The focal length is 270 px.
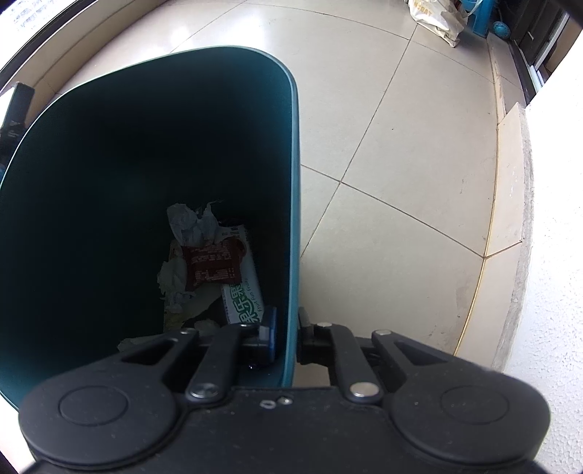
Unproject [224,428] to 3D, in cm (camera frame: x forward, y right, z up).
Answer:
(4.4, -1.3, -3.6)

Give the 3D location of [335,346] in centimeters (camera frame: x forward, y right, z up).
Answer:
(8.1, 1.4, -3.1)

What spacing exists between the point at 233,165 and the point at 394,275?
27.0 cm

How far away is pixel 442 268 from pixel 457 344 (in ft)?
0.396

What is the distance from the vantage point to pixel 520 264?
0.881ft

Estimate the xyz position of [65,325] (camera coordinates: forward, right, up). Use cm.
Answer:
(15.5, -18.1, -6.1)

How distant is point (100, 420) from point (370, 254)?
37.6 cm

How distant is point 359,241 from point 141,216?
290mm

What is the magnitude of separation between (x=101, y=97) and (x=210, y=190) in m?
0.158

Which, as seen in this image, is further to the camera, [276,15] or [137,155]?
[276,15]

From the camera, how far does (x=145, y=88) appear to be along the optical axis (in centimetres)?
13.3

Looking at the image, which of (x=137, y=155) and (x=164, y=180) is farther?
(x=164, y=180)

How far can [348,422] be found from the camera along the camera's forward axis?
4.7 cm

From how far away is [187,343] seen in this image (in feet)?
0.255

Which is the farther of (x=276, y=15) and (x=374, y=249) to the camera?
(x=276, y=15)

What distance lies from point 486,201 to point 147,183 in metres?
0.530

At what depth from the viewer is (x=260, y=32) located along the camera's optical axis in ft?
1.819

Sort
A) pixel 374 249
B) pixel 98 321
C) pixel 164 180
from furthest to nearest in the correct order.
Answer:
pixel 374 249
pixel 164 180
pixel 98 321

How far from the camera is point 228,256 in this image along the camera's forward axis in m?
0.306

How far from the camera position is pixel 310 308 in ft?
1.182

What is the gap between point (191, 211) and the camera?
297 mm

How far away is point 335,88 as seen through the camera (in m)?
0.478

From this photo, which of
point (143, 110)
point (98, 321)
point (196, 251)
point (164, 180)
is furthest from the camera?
point (196, 251)
